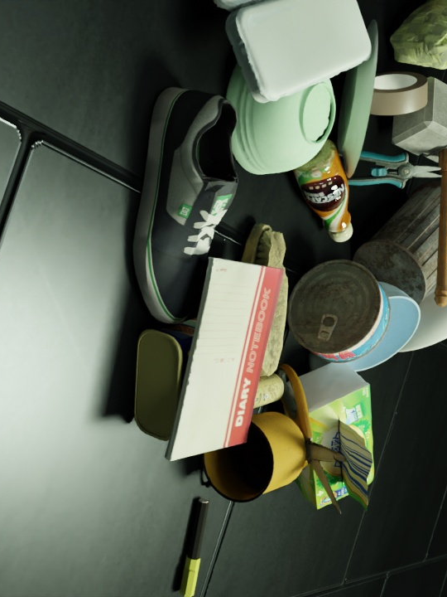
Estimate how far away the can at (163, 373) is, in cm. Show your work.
Opposite edges: (169, 325), (145, 433)
True size across the line of sight ≈ 11.9 cm
Size in pixels = sqrt((169 - 145)^2 + (433 - 325)^2) = 111 px
Focal length ≈ 760 px
Distance = focal length * true size / size in pixels = 760 * 11.9 / 111 = 81.5 cm
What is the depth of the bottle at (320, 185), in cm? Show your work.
Opposite edges: (316, 154), (346, 241)
True size across the line of sight ≈ 11.8 cm
Size in pixels = sqrt((346 - 316)^2 + (241 - 154)^2) = 92 px
Distance = focal length * true size / size in pixels = 760 * 11.8 / 92 = 97.5 cm
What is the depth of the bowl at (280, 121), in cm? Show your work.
Opposite edges: (226, 98), (334, 98)
True size across the line of sight ≈ 12.1 cm
Size in pixels = 334 - 226 = 108 px
Distance = focal length * true size / size in pixels = 760 * 12.1 / 108 = 85.1 cm
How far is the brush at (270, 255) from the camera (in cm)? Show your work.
Opposite edges: (261, 222), (268, 376)
True size across the line of sight ≈ 18.6 cm
Size in pixels = sqrt((268 - 261)^2 + (376 - 222)^2) = 154 px
Distance = focal length * true size / size in pixels = 760 * 18.6 / 154 = 91.8 cm
